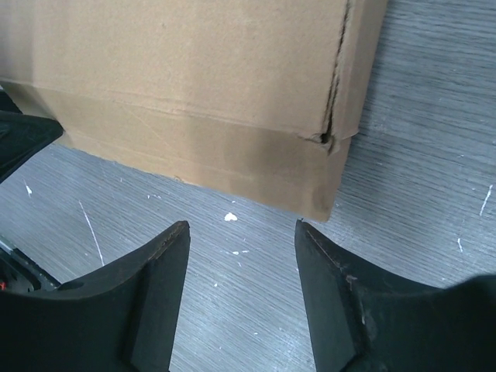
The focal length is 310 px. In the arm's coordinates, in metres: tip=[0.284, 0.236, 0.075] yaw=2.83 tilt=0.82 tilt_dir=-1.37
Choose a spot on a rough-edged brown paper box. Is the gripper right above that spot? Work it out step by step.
Rough-edged brown paper box: pixel (229, 96)
Spot straight below the gripper: (284, 201)
Gap right in the picture: about -0.004 m
Gap up in the picture: about 0.061 m
Picture right, in the arm's axes = (cos(yaw), sin(yaw)) = (cos(2.83), sin(2.83)) = (-0.952, 0.307)
Picture up, in the arm's axes = (-sin(yaw), cos(yaw)) = (-0.307, -0.952)
Move = gap right * picture right + gap up * picture up = -0.004 * (-0.952, 0.307) + 0.061 * (-0.307, -0.952) = (-0.015, -0.059) m
Target = tip + move = (0.284, 0.236) + (-0.015, -0.059) = (0.269, 0.177) m
Distance to move = sqrt((-0.015)^2 + (-0.059)^2) = 0.061 m
Lined up (within 0.02 m)? 0.061 >= 0.02, so no
